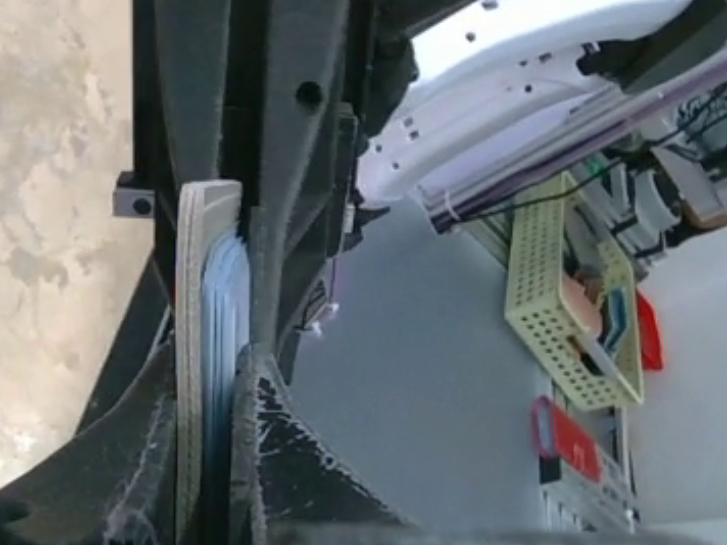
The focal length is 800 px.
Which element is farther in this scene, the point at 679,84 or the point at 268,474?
the point at 679,84

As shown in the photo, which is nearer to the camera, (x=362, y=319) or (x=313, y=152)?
(x=313, y=152)

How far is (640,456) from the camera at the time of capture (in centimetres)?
323.2

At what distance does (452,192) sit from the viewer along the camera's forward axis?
101.9 cm

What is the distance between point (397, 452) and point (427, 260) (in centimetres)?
27.8

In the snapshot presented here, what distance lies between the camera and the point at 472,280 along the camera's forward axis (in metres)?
1.043

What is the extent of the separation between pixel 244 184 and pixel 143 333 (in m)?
0.422

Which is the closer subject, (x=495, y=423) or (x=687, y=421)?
(x=495, y=423)

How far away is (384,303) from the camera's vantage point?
0.864 m

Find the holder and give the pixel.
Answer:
(205,268)

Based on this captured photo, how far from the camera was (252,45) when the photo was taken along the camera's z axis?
0.211 m

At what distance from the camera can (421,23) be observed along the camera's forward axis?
31.5 cm

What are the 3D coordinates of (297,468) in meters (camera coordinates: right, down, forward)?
(-0.007, 0.022, 0.089)

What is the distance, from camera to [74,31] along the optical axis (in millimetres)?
666

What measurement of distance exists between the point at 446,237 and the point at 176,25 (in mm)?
841

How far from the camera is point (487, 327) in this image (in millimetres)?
1021

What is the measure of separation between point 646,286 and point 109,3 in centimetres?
340.8

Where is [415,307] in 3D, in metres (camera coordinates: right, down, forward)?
(0.056, 0.038, 0.908)
